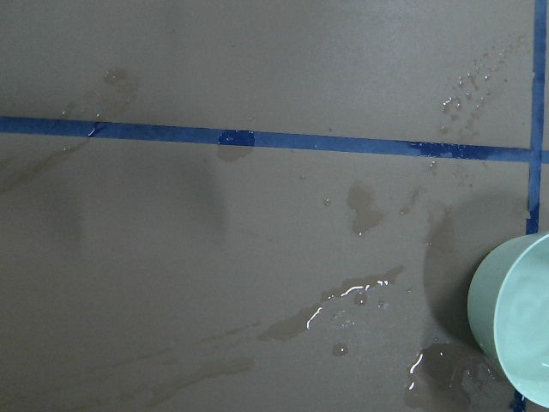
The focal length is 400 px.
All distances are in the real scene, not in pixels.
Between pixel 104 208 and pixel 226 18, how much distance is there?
0.14 metres

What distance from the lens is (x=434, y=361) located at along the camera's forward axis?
0.29 metres

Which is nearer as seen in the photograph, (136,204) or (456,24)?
(136,204)

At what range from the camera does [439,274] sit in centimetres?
28.5

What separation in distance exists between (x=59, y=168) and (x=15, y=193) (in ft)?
0.10

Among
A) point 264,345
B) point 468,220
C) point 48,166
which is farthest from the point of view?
point 468,220

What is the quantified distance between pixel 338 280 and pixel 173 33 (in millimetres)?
193

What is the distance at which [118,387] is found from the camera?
0.831 ft

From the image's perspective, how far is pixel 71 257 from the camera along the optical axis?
0.25 metres

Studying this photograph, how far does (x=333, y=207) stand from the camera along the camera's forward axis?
27.1 cm

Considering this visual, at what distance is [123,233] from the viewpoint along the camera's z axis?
250 mm

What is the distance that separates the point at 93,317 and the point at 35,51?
165mm

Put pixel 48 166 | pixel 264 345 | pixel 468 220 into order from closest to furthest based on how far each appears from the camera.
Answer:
pixel 48 166, pixel 264 345, pixel 468 220

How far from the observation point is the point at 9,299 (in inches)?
9.50

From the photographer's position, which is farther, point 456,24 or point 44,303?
point 456,24

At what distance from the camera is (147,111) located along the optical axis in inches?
9.85

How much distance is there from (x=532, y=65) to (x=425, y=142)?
102 millimetres

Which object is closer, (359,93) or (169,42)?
(169,42)

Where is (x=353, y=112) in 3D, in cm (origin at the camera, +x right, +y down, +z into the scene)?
(5.4, -6.5, 27.1)

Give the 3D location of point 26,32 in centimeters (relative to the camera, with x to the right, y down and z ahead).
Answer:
(-14.9, -10.6, 23.8)

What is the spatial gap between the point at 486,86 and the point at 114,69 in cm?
25.4

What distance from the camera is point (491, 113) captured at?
28.7 cm

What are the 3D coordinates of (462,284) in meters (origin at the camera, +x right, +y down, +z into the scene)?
(0.136, 0.055, 0.288)
